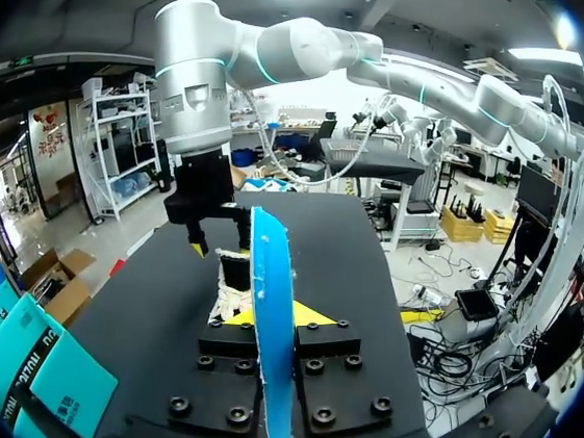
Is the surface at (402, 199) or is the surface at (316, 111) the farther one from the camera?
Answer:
the surface at (316, 111)
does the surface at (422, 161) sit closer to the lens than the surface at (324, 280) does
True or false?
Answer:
false
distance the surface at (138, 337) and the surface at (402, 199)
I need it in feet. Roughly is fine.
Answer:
6 ft
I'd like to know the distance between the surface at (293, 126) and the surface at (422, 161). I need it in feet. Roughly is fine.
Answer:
10 ft
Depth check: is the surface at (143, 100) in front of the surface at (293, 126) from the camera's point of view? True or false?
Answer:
true
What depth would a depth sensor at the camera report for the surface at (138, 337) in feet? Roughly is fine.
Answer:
1 ft
